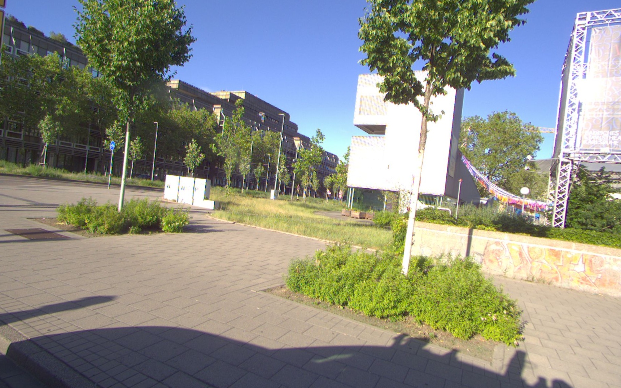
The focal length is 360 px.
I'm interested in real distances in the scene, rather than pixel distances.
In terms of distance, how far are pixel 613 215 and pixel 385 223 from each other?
12576mm

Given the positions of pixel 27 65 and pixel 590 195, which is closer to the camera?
pixel 590 195

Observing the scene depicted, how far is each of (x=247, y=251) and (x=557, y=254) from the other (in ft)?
21.4

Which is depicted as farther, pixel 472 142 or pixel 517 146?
pixel 472 142

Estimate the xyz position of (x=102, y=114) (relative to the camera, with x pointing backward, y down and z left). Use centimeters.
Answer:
(-5915, -1250, 3420)

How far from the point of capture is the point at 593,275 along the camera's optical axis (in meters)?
7.09

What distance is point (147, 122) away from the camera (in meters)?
65.9

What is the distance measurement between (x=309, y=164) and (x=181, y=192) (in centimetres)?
1835

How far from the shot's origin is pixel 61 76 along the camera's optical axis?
5196 centimetres

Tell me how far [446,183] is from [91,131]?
63.9 meters

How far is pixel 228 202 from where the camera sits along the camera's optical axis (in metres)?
21.6

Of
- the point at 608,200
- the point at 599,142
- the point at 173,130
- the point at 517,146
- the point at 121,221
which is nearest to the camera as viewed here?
the point at 121,221

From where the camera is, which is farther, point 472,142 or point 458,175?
point 472,142

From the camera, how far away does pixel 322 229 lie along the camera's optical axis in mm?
11852

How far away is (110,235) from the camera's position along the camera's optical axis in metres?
7.59

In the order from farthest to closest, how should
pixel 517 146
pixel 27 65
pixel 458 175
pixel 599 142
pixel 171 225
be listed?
pixel 517 146 > pixel 27 65 > pixel 458 175 > pixel 599 142 > pixel 171 225

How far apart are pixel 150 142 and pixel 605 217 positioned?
65.0 metres

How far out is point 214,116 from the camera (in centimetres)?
8007

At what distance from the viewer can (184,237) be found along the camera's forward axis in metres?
8.30

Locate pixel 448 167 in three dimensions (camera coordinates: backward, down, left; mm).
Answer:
(-31700, -2257, -12314)

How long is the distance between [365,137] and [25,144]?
55.2 meters

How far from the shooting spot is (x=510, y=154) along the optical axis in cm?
6473

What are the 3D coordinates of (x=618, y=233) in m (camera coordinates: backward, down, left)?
(-12.16, 1.32, -10.62)
